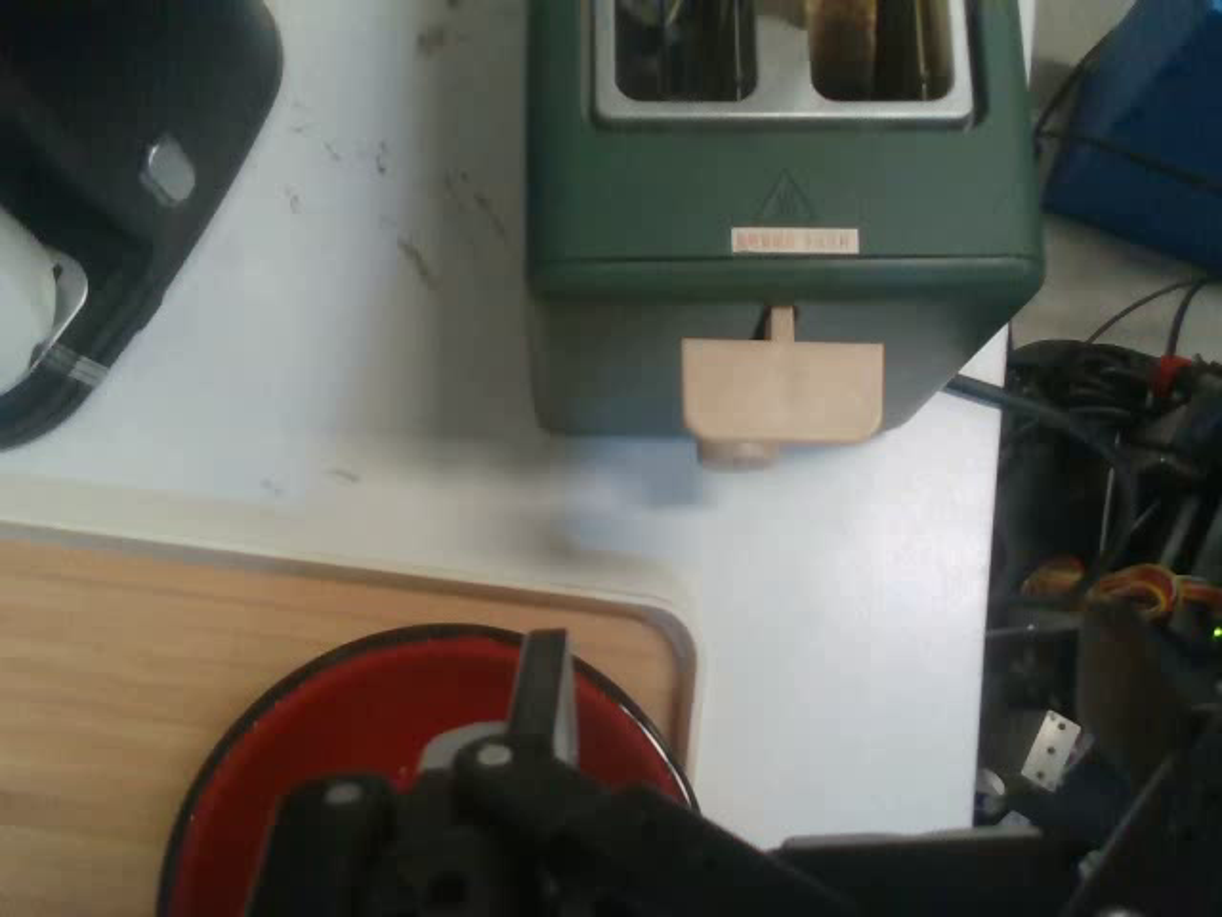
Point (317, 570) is 0.0 inches above the table.
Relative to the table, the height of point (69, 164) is 3.3 inches.
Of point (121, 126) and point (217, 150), point (217, 150) is lower.
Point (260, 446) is 0.0 inches above the table.
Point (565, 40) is 6.2 inches above the table.
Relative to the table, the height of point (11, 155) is 3.4 inches.
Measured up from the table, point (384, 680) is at 2.4 inches.
